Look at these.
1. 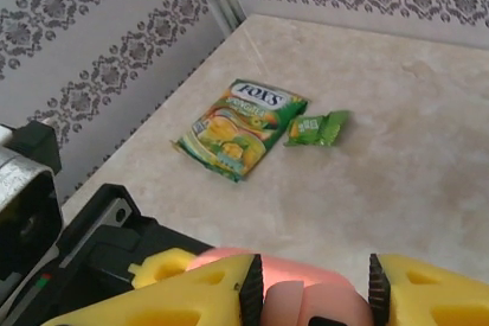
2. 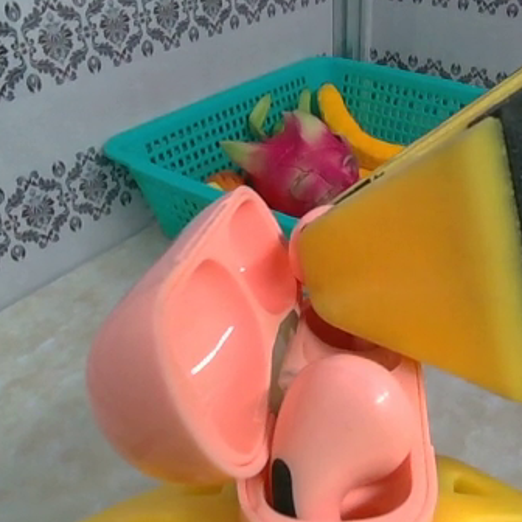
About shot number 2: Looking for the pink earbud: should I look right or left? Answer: right
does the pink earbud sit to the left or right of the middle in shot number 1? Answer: right
